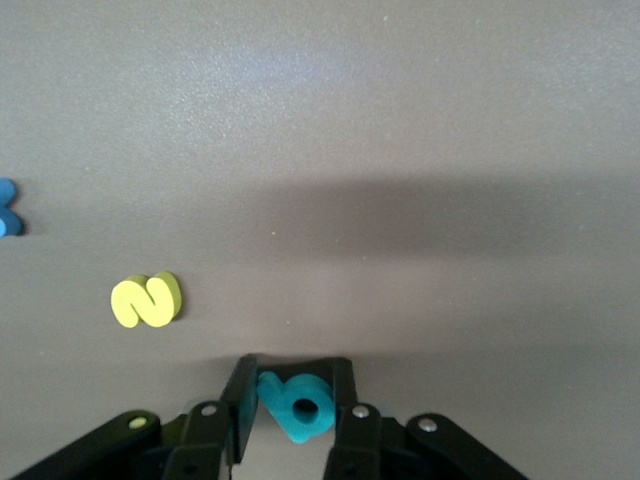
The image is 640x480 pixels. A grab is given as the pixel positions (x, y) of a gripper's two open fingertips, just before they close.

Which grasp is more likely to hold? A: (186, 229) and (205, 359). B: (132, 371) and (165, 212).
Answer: B

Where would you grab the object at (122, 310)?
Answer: [[94, 299], [209, 295]]

